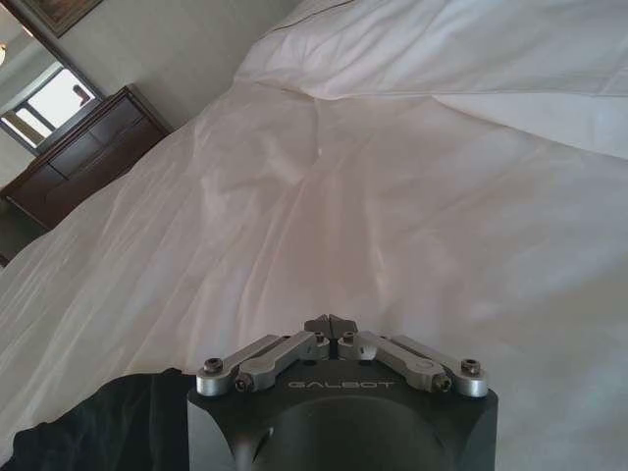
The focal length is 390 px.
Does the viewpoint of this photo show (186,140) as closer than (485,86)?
No

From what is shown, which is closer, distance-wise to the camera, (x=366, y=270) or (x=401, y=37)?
(x=366, y=270)

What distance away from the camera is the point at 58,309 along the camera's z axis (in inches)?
23.90

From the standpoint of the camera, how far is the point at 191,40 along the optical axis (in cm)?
298.1

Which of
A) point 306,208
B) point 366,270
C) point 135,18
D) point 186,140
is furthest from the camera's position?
point 135,18

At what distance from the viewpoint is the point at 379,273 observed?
9.78 inches

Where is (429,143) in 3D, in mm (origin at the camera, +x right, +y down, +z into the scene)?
(101, -80, 323)

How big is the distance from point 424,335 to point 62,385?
404 millimetres

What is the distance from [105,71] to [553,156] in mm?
3372

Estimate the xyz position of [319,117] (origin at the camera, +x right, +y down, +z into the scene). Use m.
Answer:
(0.015, -0.185, 0.583)

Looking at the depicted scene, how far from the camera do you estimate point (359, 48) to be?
484 mm

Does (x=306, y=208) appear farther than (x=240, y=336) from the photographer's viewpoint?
Yes

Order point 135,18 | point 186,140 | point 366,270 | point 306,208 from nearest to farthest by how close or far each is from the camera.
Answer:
point 366,270
point 306,208
point 186,140
point 135,18

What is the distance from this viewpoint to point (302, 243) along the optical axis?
30.9 centimetres

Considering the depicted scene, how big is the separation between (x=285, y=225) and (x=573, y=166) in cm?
21.5

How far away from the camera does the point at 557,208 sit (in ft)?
0.693

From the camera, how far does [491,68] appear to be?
0.900 ft

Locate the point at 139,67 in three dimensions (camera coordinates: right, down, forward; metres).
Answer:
(-1.309, -1.327, 2.945)

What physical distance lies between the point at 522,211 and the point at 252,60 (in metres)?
1.135

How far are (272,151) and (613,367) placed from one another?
0.466 m

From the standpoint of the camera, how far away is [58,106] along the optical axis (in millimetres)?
2851

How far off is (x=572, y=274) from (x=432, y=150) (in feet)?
0.528

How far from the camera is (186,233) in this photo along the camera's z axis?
0.530 m
